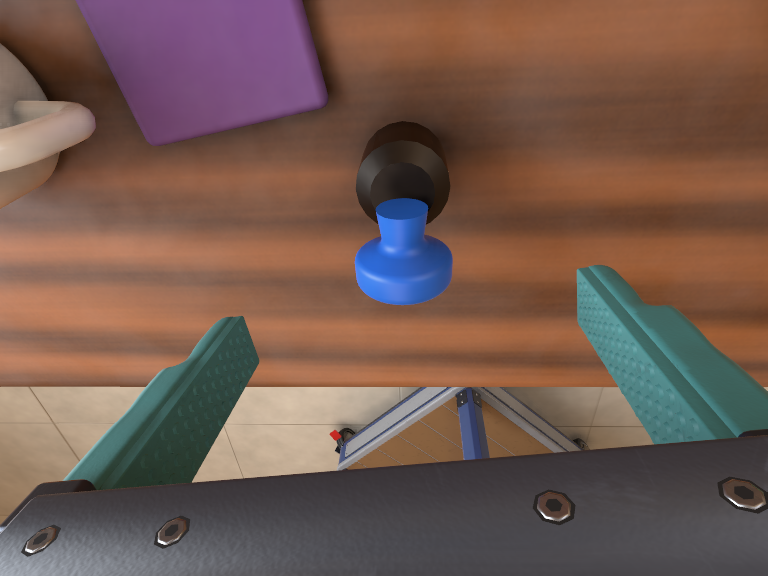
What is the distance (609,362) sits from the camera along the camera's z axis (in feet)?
0.397

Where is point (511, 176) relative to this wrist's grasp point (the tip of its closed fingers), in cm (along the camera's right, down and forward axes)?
(4.8, -5.9, 4.2)

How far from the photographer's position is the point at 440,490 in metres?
0.059

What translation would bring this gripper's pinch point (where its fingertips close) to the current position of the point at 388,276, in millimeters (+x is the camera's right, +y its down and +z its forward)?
(-6, -14, -1)

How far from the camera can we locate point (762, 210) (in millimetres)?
197

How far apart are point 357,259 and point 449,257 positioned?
3.3 centimetres

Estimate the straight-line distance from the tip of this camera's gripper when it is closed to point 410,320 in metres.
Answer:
0.089

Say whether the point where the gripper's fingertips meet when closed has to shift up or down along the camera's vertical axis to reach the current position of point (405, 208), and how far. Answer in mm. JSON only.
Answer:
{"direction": "up", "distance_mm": 38}

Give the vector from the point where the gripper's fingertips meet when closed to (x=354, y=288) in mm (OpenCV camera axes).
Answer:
(-23, -10, 79)

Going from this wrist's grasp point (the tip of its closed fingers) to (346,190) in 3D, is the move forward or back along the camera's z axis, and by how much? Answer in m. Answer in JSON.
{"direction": "forward", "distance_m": 0.049}

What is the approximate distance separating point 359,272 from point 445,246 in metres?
0.034

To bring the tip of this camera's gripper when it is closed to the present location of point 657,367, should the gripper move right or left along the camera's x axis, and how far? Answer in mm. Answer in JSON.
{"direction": "right", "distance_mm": 49}

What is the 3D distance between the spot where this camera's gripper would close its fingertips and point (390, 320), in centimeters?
8.9

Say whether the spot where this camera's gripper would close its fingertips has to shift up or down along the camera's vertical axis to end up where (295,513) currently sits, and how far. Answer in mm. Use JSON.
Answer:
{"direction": "down", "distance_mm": 20}

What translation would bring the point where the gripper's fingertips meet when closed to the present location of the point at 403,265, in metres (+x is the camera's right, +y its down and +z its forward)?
(-0.001, -0.018, 0.001)

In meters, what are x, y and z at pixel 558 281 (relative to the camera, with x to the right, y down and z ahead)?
(0.087, -0.003, 0.222)

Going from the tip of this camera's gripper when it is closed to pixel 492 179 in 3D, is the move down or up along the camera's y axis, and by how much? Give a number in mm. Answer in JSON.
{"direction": "up", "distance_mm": 58}

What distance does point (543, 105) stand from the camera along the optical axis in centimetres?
17.8

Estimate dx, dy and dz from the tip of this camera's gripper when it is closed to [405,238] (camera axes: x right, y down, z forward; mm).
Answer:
(0, -27, 0)

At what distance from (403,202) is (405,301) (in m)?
0.035
